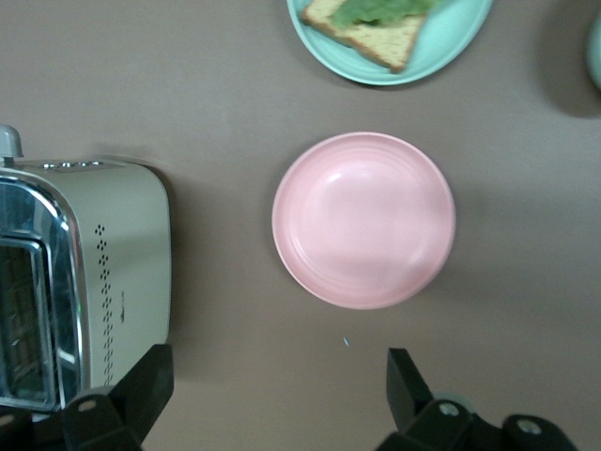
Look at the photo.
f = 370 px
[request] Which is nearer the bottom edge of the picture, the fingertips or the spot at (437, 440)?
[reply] The spot at (437, 440) is nearer the bottom of the picture than the fingertips.
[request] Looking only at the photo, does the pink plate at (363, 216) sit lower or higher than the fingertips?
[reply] The pink plate at (363, 216) is higher in the photo.
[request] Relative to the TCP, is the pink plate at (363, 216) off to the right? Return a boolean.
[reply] True
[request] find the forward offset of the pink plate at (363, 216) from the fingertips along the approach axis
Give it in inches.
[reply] 10.5 in ahead.
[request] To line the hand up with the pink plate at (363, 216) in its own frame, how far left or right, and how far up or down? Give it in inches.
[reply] Move the gripper 3.2 in right and 2.1 in up.
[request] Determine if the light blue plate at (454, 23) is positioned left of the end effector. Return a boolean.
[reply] False
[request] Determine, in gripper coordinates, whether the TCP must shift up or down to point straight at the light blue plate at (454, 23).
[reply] You'd move up.
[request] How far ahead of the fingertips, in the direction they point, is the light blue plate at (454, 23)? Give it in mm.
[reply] Estimated 219 mm.
